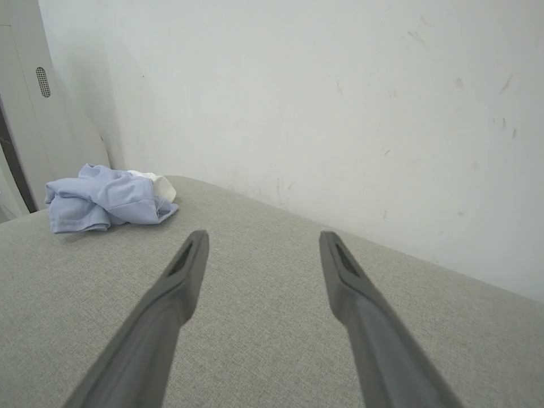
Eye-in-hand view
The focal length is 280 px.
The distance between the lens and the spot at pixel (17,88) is 0.744 meters.
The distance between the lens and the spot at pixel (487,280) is 0.521 meters.
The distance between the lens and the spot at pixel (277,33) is 0.580 meters.
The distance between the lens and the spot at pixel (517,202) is 0.455 meters.
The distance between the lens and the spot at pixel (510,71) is 0.404 meters.
